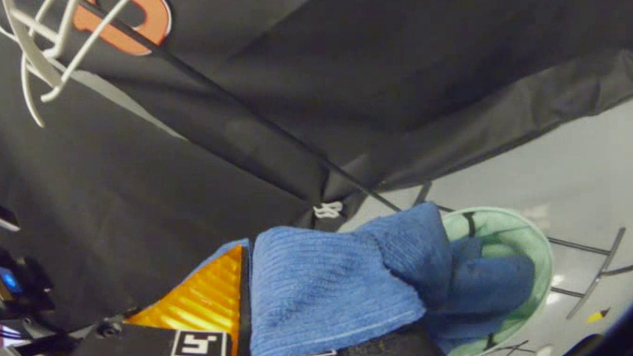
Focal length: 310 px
- which one is more distant the surface at [226, 183] or the surface at [153, 120]
= surface at [226, 183]
- I want to know how far the surface at [363, 75] is from the camera. Report lengths in inches.
= 25.3
- I want the one farther from the camera, the surface at [421, 137] or the surface at [321, 200].
= surface at [321, 200]
- Find the depth of the surface at [258, 178]. Report lengths in inches.
= 40.2
